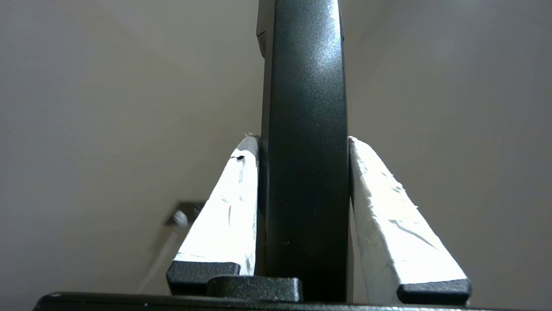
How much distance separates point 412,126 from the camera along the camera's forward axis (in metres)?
0.981

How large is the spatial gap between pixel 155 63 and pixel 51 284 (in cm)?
48.4

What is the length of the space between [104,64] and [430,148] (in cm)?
94.7

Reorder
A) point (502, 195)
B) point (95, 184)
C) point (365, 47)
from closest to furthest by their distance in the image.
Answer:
point (95, 184)
point (502, 195)
point (365, 47)

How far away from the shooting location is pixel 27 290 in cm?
52.0

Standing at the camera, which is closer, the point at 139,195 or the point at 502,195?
the point at 139,195

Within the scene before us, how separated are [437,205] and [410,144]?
0.218 m

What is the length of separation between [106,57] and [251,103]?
1.493 feet

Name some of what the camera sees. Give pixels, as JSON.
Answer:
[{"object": "phone handset", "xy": [304, 130]}]

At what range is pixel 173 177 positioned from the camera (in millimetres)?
724

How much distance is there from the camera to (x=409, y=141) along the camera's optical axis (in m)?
0.979

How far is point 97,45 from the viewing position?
0.396 meters

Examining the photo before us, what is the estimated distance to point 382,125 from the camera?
101.1cm

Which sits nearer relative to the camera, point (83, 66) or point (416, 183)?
point (83, 66)

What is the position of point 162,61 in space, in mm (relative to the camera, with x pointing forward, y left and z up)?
(500, 205, 173)

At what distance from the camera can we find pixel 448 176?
93.0 centimetres

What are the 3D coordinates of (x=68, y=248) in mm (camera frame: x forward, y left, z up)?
(549, 410, -175)

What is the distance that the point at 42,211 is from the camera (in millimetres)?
459
